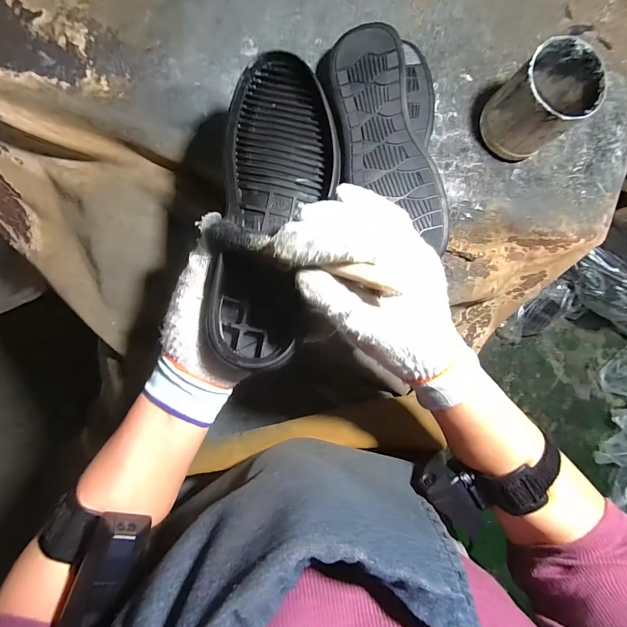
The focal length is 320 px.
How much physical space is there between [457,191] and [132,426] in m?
0.434

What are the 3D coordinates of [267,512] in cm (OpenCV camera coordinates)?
(-2.8, 12.0, 19.4)

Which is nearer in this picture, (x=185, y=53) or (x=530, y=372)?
(x=185, y=53)

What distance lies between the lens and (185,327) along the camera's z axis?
0.257 metres

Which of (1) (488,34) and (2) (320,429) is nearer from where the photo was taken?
(2) (320,429)

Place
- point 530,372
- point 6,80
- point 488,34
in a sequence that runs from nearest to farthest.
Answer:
point 6,80 → point 488,34 → point 530,372

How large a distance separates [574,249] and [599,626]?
0.401 meters

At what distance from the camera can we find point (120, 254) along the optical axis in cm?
36.2

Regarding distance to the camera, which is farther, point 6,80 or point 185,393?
point 6,80

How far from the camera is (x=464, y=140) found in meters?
0.411

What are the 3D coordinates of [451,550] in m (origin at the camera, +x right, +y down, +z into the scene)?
(0.088, 0.150, 0.204)

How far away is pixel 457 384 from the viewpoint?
0.787 ft

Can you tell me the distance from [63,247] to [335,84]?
382 mm

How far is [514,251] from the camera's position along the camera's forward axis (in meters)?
0.444

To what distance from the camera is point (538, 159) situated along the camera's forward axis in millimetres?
423

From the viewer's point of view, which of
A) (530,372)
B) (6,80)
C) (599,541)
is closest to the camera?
(599,541)

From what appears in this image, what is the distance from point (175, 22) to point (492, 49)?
0.401 meters

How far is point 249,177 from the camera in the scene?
27.6cm

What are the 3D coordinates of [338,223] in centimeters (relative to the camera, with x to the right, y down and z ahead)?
(1.8, -6.5, 23.1)

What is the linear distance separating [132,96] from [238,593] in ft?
1.541

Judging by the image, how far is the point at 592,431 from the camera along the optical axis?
1001mm

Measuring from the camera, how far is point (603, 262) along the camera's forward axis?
796mm

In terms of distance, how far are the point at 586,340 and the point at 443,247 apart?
0.994 metres
